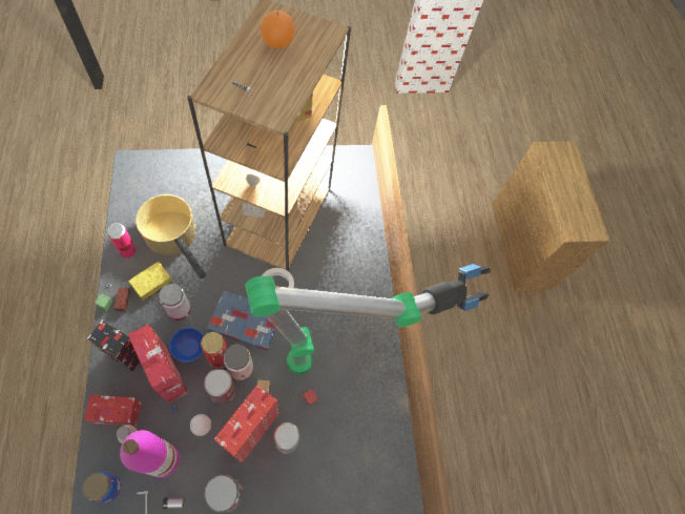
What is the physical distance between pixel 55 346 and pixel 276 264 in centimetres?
138.6

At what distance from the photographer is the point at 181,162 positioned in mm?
1758

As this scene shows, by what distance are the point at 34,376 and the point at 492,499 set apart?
2.11 meters

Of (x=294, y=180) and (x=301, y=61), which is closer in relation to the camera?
(x=301, y=61)

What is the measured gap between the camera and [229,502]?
117.9cm

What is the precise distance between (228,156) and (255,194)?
0.17m

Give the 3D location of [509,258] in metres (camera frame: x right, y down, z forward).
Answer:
(0.862, 0.007, 2.695)

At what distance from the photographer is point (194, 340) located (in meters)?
1.47

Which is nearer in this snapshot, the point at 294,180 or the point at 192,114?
the point at 192,114

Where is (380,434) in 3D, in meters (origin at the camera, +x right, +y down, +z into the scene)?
(0.106, 0.496, 1.407)

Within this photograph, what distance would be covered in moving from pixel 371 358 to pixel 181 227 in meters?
0.74

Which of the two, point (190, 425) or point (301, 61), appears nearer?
point (301, 61)

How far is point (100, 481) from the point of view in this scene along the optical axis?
1.19m

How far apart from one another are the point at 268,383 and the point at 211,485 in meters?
0.31

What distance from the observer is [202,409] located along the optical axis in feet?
4.55

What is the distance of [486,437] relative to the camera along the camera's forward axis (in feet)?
7.55

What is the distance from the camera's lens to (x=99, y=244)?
2.55 m

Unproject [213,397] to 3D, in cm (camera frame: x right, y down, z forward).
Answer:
(-34.7, 37.8, 133.2)

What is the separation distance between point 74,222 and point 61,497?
4.396 ft

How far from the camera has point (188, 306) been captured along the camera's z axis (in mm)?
1477

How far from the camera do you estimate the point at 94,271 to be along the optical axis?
97.53 inches
